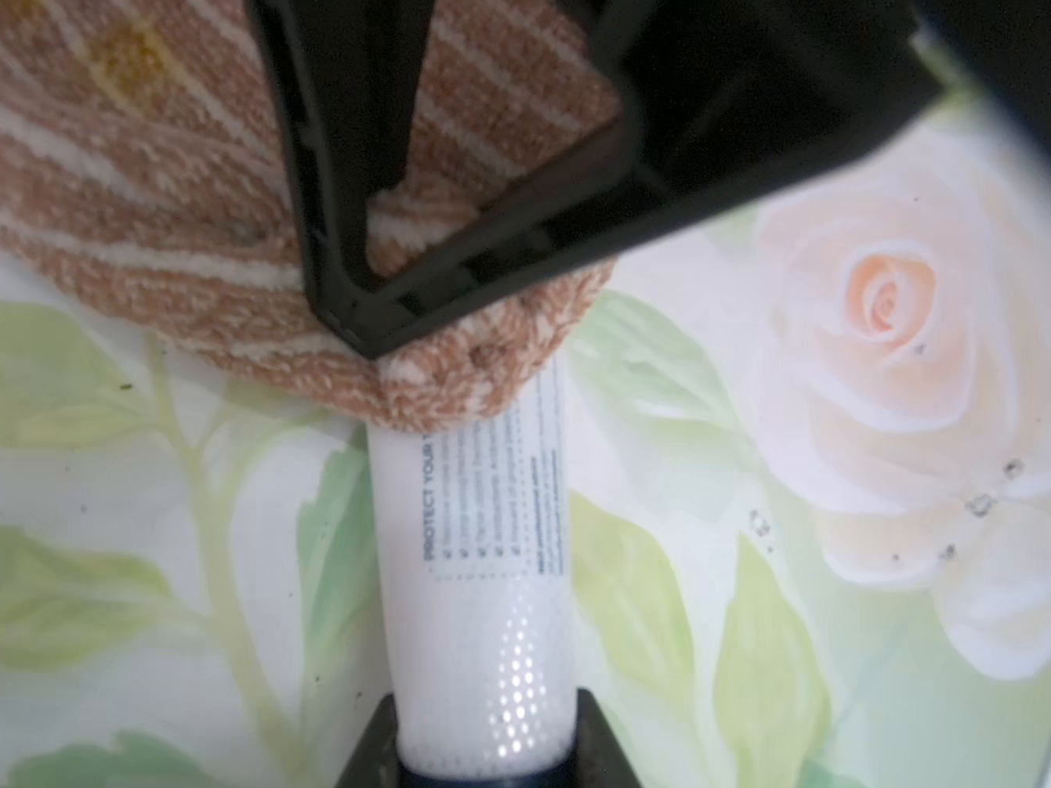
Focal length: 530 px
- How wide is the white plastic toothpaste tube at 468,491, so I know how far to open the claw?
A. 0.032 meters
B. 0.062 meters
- A. 0.032 meters
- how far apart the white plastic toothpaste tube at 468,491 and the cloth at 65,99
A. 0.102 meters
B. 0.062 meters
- A. 0.102 meters
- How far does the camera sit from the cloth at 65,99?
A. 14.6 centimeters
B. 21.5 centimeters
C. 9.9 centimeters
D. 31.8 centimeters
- C. 9.9 centimeters
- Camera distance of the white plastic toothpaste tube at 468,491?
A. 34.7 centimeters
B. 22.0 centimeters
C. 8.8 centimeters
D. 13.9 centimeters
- C. 8.8 centimeters
